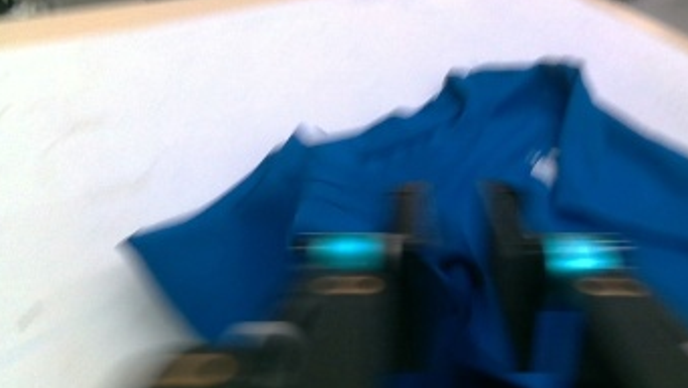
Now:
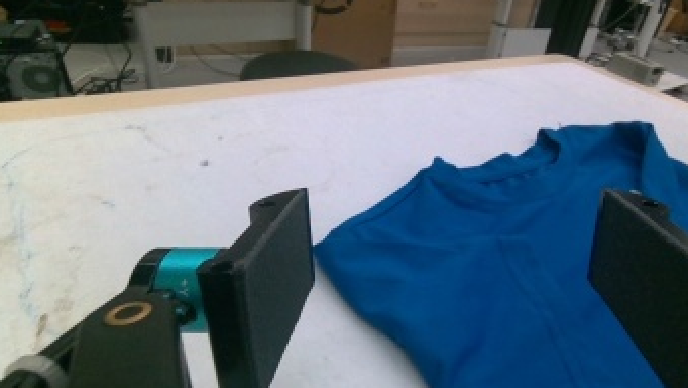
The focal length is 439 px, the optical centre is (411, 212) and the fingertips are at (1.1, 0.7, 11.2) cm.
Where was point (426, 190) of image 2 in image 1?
[271, 183]
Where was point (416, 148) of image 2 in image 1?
[283, 110]
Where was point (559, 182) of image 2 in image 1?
[460, 147]
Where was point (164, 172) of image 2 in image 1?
out of view
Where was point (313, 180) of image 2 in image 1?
[124, 177]
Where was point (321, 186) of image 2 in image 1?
[133, 186]
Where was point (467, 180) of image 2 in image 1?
[329, 162]
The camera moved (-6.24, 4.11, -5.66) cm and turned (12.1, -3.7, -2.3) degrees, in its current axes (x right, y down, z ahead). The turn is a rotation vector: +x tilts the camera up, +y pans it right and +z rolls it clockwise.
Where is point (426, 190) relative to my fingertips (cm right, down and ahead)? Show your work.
In image 1: (271, 183)
Lens distortion: small
With the camera's turn undone = (271, 183) rotated by (-12.1, 3.7, 2.3) degrees = (300, 271)
Disparity in x = 300 - 426 = -126 px
Pixels from centre = 300 - 411 = -111 px
Depth = (focal length · move right - pixels from centre · move ahead) / disparity = (439 · (-6.24) - (-111) · (-5.66)) / (-126) = (-2739.36 - 628.26) / (-126) = -3367.62 / (-126) = 26.7 cm
Right of the camera = (x - centre x) · depth / focal length = (426 - 411) · 26.7 / 439 = 0.9 cm
Down from the camera = (y - centre y) · depth / focal length = (190 - 212) · 26.7 / 439 = -1.3 cm
From the fingertips = (right, down, depth) - fingertips = (0.9, -1.3, 26.7) - (1.1, 0.7, 11.2) = (-0.2, -2.0, 15.5) cm
Would closing now pinch that exact spot? no
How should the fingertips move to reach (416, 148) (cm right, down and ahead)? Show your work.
In image 1: (283, 110)
Lens distortion: small
With the camera's turn undone = (283, 110) rotated by (-12.1, 3.7, 2.3) degrees = (318, 201)
Disparity in x = 318 - 416 = -98 px
Pixels from centre = 318 - 411 = -93 px
Depth = (focal length · move right - pixels from centre · move ahead) / disparity = (439 · (-6.24) - (-93) · (-5.66)) / (-98) = (-2739.36 - 526.38) / (-98) = -3265.74 / (-98) = 33.3 cm
Right of the camera = (x - centre x) · depth / focal length = (416 - 411) · 33.3 / 439 = 0.4 cm
Down from the camera = (y - centre y) · depth / focal length = (148 - 212) · 33.3 / 439 = -4.9 cm
From the fingertips = (right, down, depth) - fingertips = (0.4, -4.9, 33.3) - (1.1, 0.7, 11.2) = (-0.7, -5.6, 22.1) cm
Would closing now pinch that exact spot? no
